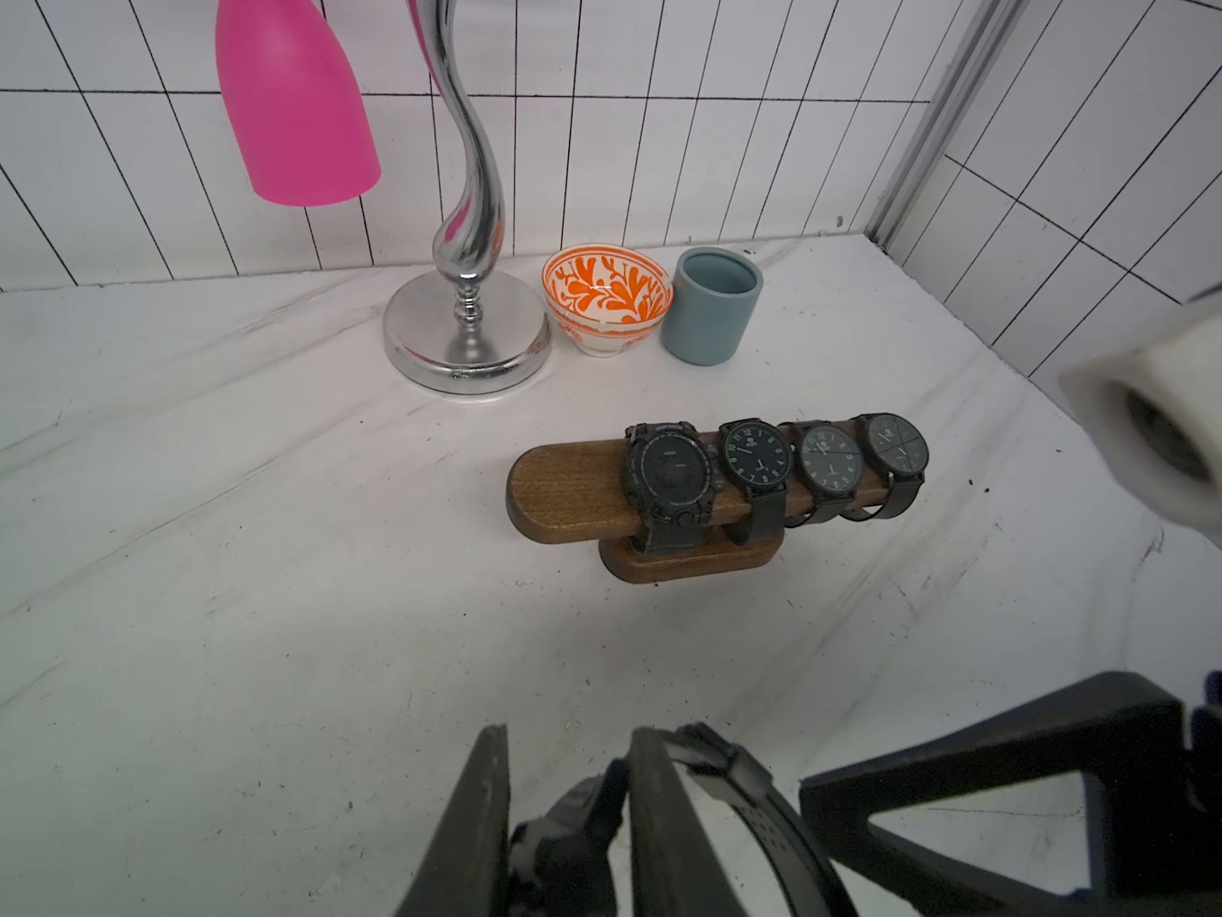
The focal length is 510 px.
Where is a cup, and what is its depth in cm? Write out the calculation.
Pixel: (713, 307)
Edge pixels: (695, 364), (726, 249)
Apparent size = √((726 - 695)² + (364 - 249)²) = 119 px
Real size ≈ 10.1 cm
Depth = focal length × real size / apparent size = 510 × 10.1 / 119 = 43.3 cm
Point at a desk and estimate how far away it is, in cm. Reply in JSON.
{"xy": [121, 555], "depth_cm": 30.4}
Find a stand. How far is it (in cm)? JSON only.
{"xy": [564, 490], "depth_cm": 26.6}
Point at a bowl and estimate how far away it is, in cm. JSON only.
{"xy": [602, 299], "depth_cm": 48.2}
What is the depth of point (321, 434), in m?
0.373
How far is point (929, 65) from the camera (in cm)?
57.3
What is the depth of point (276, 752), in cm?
25.5
